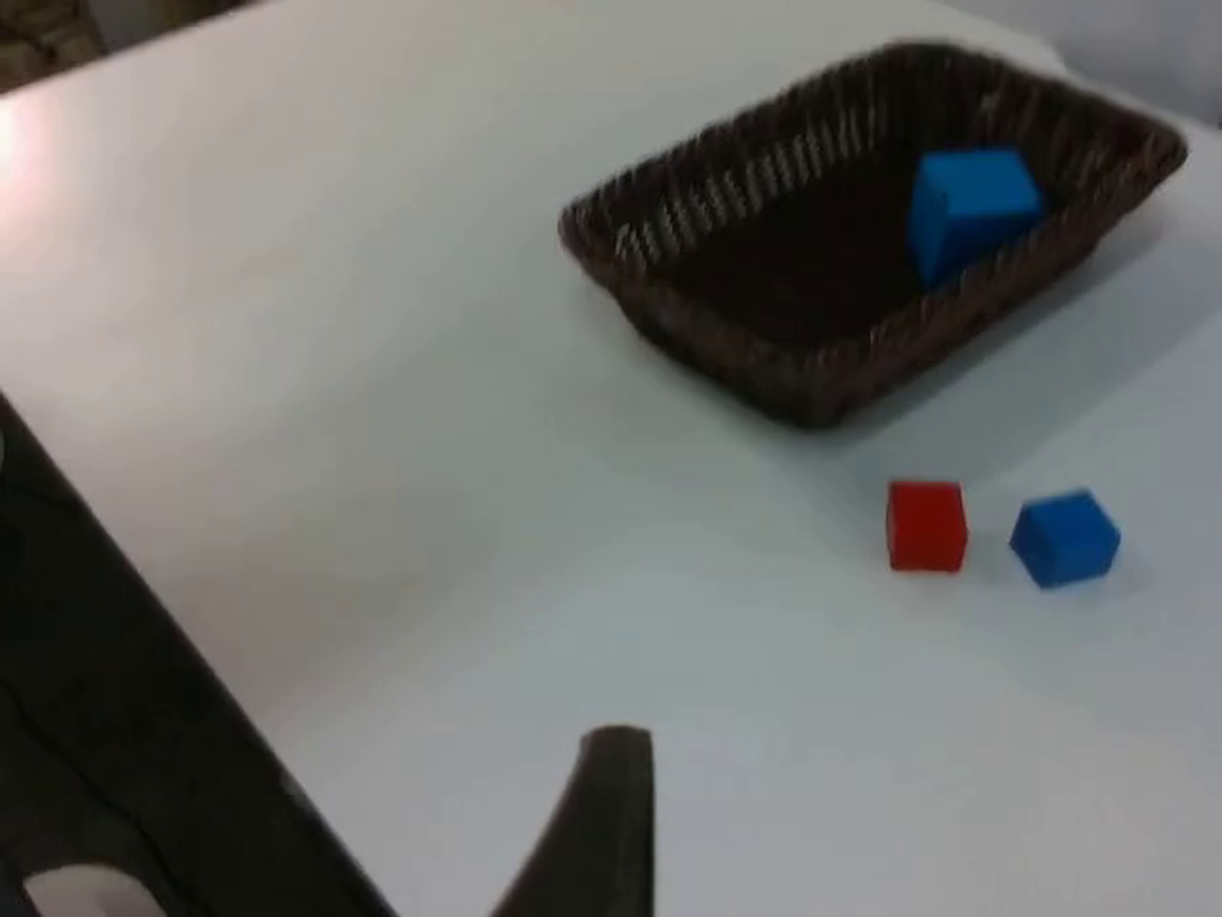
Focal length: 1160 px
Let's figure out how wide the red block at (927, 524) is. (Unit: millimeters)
31 millimeters.
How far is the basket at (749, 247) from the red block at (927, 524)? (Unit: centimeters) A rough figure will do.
23 centimeters.
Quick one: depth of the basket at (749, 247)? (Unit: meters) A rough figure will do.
0.65 meters.
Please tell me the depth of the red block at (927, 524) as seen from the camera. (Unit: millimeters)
481 millimeters.
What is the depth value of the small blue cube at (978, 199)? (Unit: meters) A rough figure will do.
0.57 meters.
